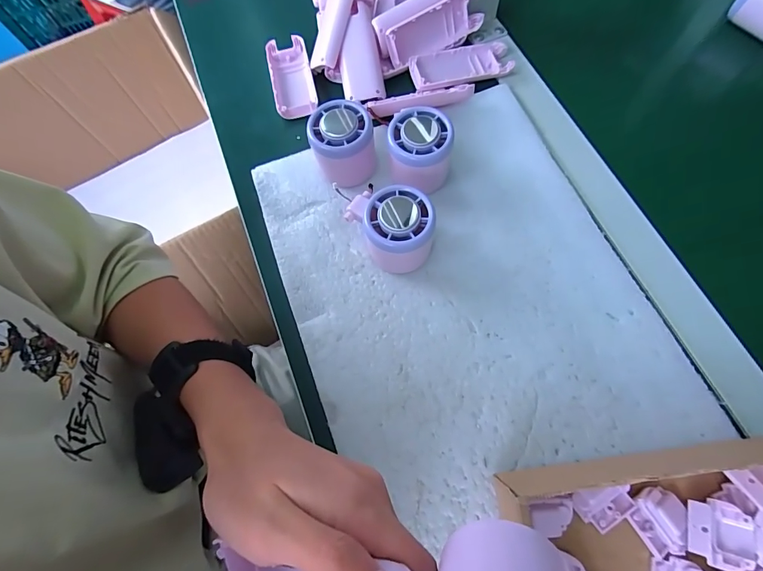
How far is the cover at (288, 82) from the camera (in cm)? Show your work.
Edges: (291, 35), (307, 115)
Real size ≈ 8.9 cm
Apparent size = √((307 − 291)² + (115 − 35)²) = 82 px
Focal length ≈ 400 px
Depth = focal length × real size / apparent size = 400 × 8.9 / 82 = 43.4 cm
